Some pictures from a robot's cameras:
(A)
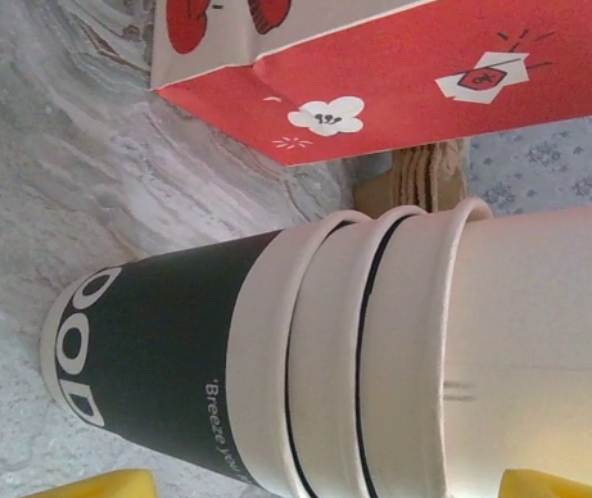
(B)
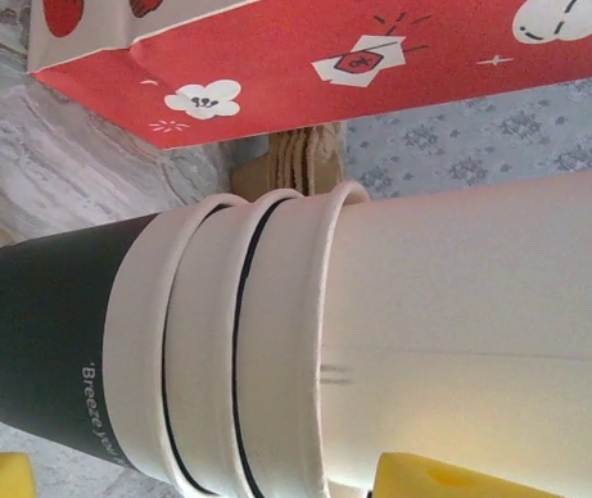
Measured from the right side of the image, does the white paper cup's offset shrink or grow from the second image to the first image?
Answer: Shrink
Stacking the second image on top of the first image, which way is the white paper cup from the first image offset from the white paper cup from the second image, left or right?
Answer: Right
